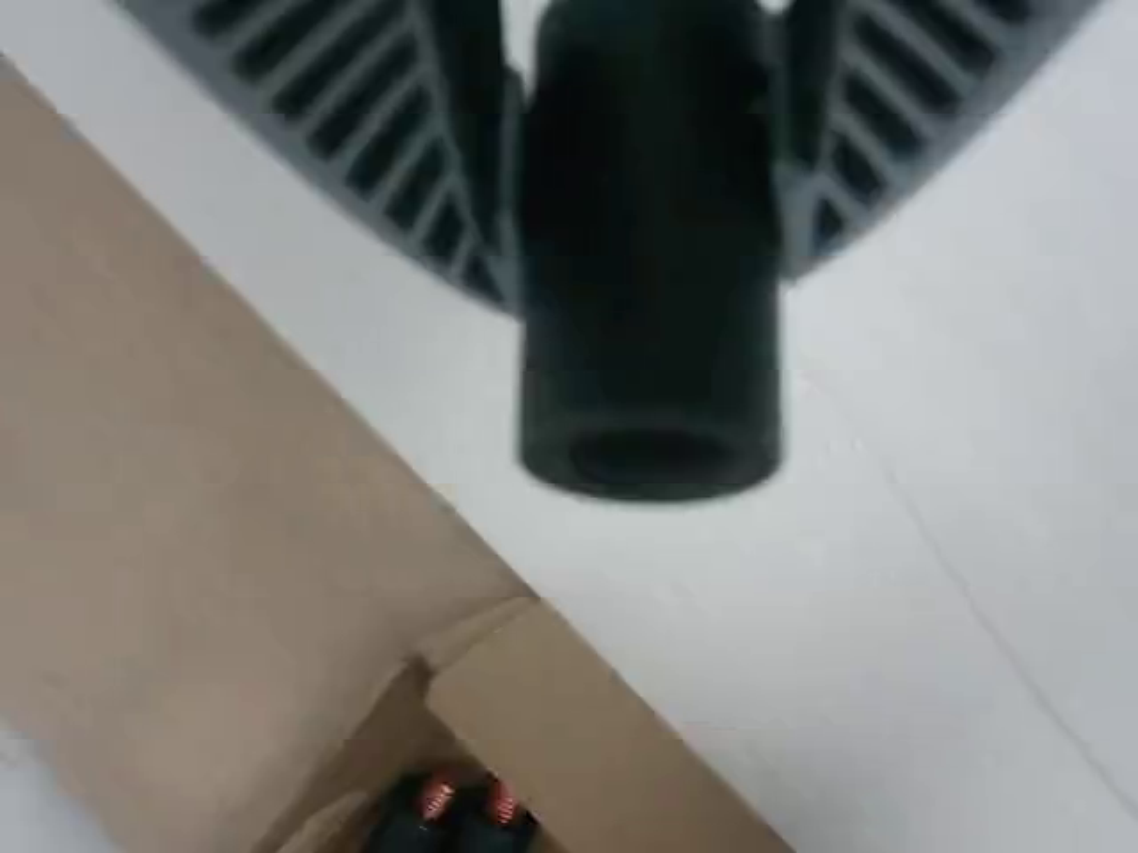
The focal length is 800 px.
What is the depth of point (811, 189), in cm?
5.8
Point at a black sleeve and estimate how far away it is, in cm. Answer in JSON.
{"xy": [649, 356], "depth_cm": 5.8}
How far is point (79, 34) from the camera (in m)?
0.312
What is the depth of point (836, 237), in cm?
6.2
